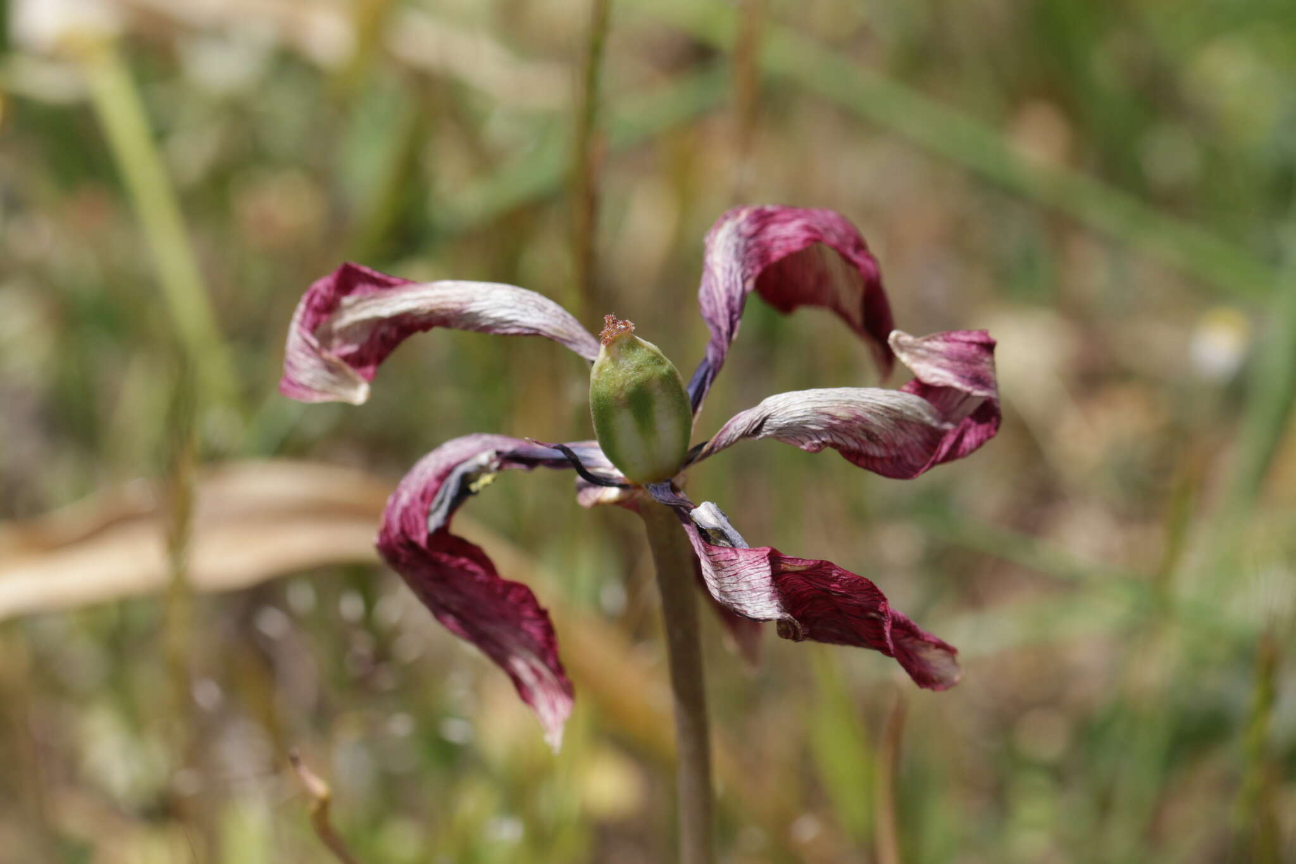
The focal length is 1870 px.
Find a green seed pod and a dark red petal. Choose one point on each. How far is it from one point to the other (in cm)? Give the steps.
Green seed pod: at (639, 406), depth ≈ 16.5 cm
Dark red petal: at (398, 314), depth ≈ 18.4 cm
Offset in the image plane ≈ 2.5 cm
Depth offset = 18.4 − 16.5 = 1.9 cm
Distance = √(offset in the image plane² + depth offset²) = √(2.5² + 1.9²) = 3.1 cm
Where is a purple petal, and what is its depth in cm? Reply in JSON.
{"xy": [471, 568], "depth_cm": 17.8}
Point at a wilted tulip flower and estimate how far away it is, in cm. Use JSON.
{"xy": [664, 439], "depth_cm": 16.7}
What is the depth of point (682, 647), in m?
0.176
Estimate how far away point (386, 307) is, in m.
0.183
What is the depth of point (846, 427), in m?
0.172
